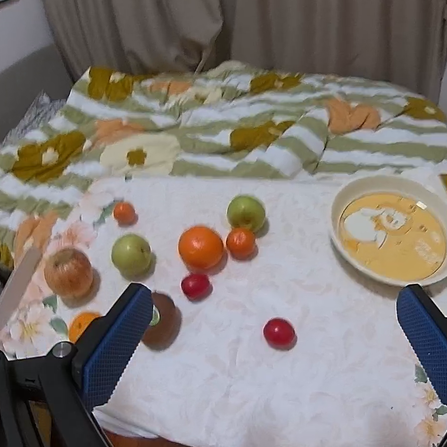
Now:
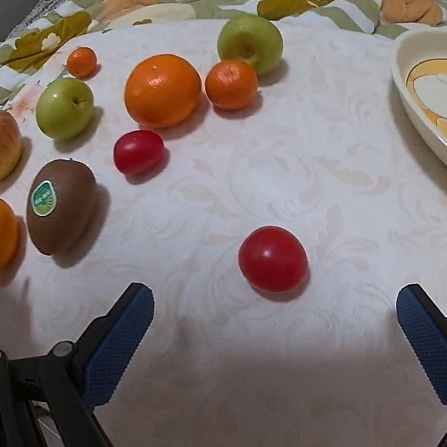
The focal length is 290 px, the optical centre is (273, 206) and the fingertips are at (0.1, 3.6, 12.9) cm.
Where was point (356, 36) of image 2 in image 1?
[308, 188]
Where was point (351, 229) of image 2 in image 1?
[313, 312]
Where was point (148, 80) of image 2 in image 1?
[194, 244]
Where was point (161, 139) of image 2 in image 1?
[208, 277]
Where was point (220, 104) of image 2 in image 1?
[237, 255]
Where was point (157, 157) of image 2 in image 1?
[207, 287]
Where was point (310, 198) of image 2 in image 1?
[292, 301]
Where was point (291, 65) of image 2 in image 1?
[271, 221]
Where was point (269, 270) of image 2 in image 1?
[277, 337]
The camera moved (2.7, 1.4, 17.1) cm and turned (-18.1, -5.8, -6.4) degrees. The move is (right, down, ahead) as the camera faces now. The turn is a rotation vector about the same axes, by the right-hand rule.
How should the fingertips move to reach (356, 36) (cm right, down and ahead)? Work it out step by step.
Same point in image 1: (308, 188)
Lens distortion: too large to triangulate
Estimated depth ≈ 24.9 cm
Right of the camera ≈ 8.5 cm
Down from the camera ≈ -17.3 cm
From the fingertips = (right, down, depth) - fingertips = (8.5, -17.3, 24.9) - (0.1, 3.6, 12.9) = (8.4, -20.9, 12.0) cm
Between the fingers? no
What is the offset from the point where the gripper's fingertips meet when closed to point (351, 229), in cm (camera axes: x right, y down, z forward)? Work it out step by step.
Same point in image 1: (313, 312)
Lens distortion: too large to triangulate
Estimated depth ≈ 15.5 cm
Right of the camera = (x - centre x) × depth / focal length = (351 - 273) × 15.5 / 290 = 4.2 cm
Down from the camera = (y - centre y) × depth / focal length = (229 - 206) × 15.5 / 290 = 1.2 cm
From the fingertips = (right, down, depth) - fingertips = (4.2, 1.2, 15.5) - (0.1, 3.6, 12.9) = (4.1, -2.4, 2.6) cm
Between the fingers? no
